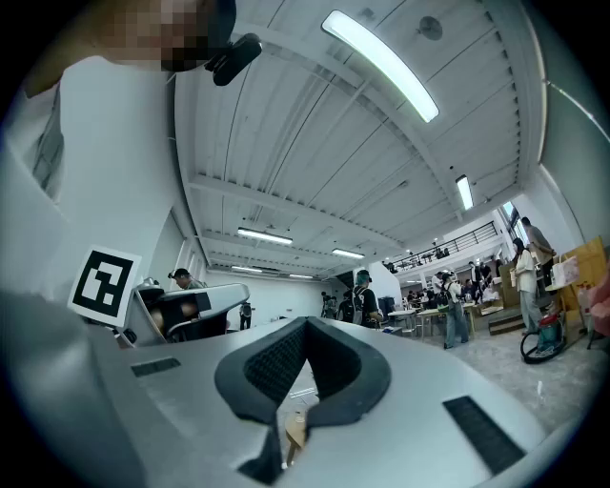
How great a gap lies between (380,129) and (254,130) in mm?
1438

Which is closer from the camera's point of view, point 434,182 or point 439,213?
point 434,182

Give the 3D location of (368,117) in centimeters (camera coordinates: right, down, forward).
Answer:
(65.9, -137.7, 117.6)

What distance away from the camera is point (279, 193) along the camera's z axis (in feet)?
7.544

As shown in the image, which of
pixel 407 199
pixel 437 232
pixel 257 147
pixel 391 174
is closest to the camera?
pixel 257 147

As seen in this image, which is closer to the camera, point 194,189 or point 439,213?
point 194,189

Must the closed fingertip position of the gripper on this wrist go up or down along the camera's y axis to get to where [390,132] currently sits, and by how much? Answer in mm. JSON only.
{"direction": "up", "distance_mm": 1383}

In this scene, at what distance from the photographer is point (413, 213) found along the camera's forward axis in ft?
8.948

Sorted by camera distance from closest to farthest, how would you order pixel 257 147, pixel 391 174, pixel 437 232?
1. pixel 257 147
2. pixel 391 174
3. pixel 437 232

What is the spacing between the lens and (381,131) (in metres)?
1.298

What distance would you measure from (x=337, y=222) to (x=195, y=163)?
2677mm

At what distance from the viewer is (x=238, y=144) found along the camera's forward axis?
4.768 feet

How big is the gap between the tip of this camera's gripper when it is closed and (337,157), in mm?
2028

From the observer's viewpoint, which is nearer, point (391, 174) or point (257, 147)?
point (257, 147)

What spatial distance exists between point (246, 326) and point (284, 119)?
19.923 feet

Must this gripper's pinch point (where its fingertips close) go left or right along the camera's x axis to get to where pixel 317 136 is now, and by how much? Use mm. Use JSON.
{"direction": "right", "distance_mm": 133}

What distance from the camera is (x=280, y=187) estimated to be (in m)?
2.165

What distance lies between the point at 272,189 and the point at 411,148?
6.885 ft

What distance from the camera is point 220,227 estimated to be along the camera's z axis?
10.420 ft

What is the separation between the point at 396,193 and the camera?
2223mm

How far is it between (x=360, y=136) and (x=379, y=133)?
234 mm

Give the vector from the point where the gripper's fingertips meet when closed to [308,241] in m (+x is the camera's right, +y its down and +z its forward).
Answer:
(0.046, -0.171, 3.862)

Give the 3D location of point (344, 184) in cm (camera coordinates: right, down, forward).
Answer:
(58.6, -96.0, 211.4)

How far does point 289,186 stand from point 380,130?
1.474m

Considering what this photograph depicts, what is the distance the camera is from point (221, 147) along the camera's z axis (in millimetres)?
1448

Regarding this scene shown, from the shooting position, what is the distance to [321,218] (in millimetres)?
2727

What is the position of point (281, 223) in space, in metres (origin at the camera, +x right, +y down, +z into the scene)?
(-0.553, -0.491, 3.106)
